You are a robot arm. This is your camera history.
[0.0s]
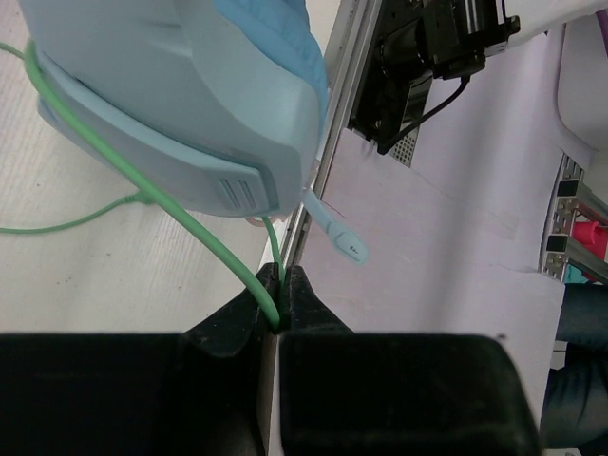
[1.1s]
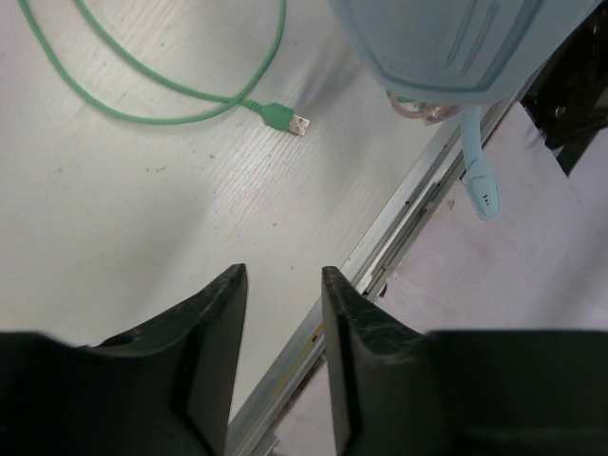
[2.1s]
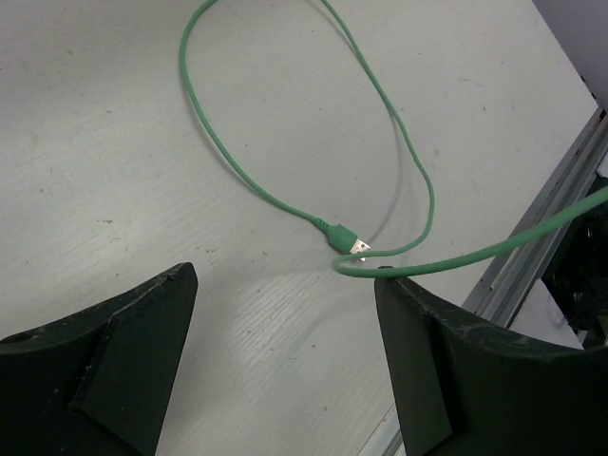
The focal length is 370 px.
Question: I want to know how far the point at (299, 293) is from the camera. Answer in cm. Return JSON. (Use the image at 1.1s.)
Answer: {"result_cm": 30}

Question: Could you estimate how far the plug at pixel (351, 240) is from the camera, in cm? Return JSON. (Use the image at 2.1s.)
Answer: {"result_cm": 26}

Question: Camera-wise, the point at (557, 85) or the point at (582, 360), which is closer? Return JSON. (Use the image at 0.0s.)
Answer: {"result": "point at (557, 85)"}

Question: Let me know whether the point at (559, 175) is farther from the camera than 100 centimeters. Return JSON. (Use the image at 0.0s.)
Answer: {"result": false}

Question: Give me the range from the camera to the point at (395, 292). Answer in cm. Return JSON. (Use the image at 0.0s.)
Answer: {"result_cm": 48}

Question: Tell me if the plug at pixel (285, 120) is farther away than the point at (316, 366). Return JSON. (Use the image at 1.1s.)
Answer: {"result": false}

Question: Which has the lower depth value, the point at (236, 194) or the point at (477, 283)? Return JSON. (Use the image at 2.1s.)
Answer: {"result": "point at (236, 194)"}

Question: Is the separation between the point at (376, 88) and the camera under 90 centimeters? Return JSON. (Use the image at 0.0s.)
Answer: {"result": true}

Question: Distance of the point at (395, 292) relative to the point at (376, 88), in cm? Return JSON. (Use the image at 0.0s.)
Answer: {"result_cm": 25}

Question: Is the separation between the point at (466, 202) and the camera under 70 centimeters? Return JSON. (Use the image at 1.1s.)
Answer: {"result": true}

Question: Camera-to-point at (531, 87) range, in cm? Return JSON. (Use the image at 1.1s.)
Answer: {"result_cm": 33}

